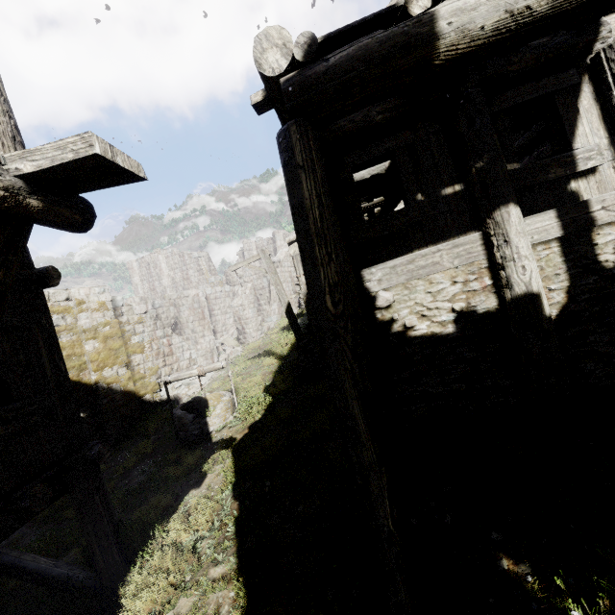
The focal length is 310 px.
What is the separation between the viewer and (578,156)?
14.6 ft

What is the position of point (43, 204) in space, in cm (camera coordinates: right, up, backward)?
(-176, 69, -205)

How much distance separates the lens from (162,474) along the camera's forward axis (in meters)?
8.75

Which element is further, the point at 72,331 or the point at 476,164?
the point at 72,331

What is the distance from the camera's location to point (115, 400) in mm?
13078

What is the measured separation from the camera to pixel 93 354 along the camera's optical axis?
12609 millimetres

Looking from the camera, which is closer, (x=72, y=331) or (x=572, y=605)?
(x=572, y=605)

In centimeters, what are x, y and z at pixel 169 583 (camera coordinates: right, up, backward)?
(-199, -399, -444)

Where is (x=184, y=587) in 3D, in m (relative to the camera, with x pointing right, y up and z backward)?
(-1.68, -3.84, -4.21)

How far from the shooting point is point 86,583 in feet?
16.1

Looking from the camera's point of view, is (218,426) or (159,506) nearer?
(159,506)

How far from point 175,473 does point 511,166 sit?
9846 millimetres

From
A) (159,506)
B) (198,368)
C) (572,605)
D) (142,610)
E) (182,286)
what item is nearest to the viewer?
(572,605)

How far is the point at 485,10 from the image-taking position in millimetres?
2658

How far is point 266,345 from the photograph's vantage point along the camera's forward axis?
18.7 metres

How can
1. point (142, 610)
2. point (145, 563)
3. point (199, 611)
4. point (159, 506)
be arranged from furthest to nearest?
point (159, 506)
point (145, 563)
point (142, 610)
point (199, 611)

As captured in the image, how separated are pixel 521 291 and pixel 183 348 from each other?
15985 mm

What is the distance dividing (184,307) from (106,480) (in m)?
9.18

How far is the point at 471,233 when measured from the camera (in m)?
4.75

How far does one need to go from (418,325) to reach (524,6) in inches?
147

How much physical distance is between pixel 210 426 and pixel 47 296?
27.7ft

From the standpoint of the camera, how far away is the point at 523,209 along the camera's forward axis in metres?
4.66

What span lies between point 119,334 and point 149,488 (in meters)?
7.67
